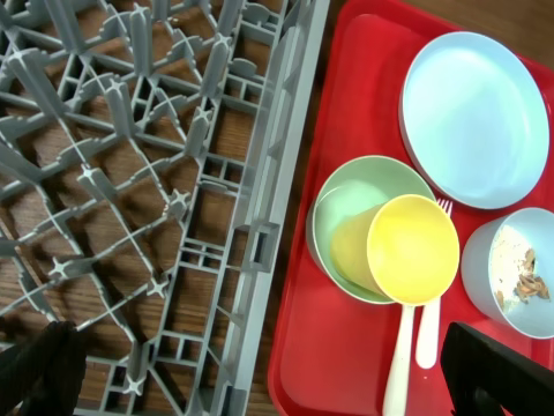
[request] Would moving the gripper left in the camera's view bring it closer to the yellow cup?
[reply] No.
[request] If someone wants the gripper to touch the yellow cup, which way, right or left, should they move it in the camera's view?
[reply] Right.
